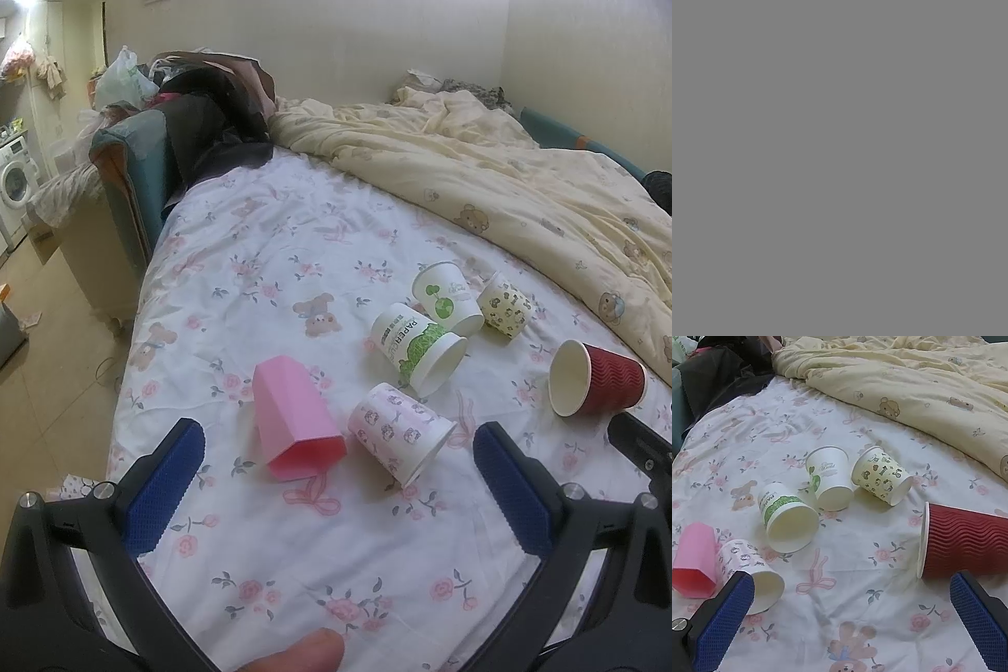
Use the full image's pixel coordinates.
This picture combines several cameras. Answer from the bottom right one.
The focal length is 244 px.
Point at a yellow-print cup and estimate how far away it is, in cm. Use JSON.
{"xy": [881, 475], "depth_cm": 33.4}
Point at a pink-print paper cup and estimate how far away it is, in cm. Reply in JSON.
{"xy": [768, 586], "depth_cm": 25.3}
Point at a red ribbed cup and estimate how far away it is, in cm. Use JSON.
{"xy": [973, 541], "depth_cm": 22.0}
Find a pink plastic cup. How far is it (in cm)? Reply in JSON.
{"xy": [693, 563], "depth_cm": 24.2}
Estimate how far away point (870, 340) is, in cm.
100.7
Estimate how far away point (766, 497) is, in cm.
31.4
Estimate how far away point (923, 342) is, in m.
0.855
